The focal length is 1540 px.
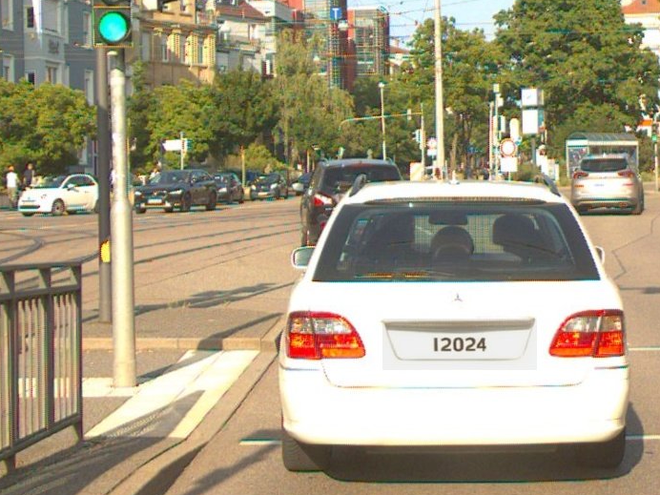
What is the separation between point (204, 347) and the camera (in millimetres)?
13287

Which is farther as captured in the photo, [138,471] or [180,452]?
[180,452]

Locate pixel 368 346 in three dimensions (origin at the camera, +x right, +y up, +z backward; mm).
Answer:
(175, -420, -6902)

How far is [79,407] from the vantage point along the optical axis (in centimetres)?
887

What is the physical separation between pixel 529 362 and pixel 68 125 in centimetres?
6507

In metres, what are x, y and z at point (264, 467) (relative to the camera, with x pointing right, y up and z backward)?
(-0.33, -1.10, -8.23)

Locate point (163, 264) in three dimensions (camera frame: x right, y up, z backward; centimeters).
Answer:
(-261, -24, -2479)

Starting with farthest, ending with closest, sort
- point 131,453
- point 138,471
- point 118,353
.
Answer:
point 118,353 → point 131,453 → point 138,471

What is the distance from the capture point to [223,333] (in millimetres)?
13601

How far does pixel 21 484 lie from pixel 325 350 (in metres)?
1.52

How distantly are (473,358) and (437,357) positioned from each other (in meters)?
0.22

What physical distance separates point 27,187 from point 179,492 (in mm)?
58515

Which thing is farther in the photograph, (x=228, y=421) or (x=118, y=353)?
(x=118, y=353)

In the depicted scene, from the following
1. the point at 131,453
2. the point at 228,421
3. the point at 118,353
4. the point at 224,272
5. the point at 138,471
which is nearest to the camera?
the point at 138,471

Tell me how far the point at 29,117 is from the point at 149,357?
193 feet

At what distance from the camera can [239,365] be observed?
1227 centimetres

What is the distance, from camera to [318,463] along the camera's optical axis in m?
7.44

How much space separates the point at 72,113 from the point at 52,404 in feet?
208

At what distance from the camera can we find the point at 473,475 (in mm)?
7493

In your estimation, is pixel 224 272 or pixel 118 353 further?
pixel 224 272

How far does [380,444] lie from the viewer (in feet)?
22.5

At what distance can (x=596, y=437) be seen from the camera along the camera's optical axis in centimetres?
682

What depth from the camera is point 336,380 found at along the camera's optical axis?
6908 millimetres
